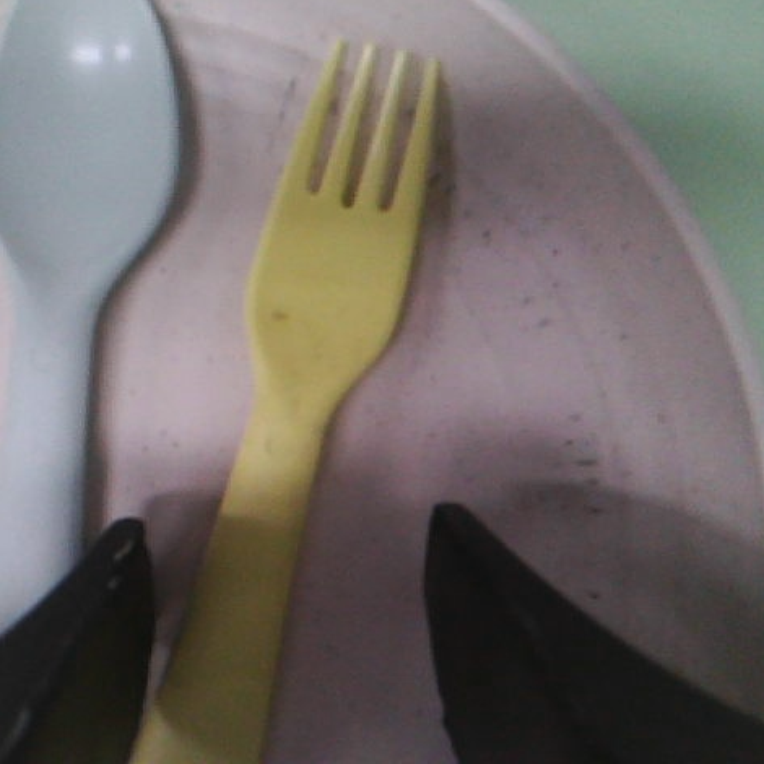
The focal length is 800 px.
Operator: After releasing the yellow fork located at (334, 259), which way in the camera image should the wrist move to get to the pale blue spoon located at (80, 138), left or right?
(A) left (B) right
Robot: A
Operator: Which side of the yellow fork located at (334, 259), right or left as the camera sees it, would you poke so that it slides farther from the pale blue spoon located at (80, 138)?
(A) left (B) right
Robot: A
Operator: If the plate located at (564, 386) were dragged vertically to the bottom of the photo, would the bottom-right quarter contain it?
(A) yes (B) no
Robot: A
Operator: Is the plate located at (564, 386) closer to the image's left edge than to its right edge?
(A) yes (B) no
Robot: B
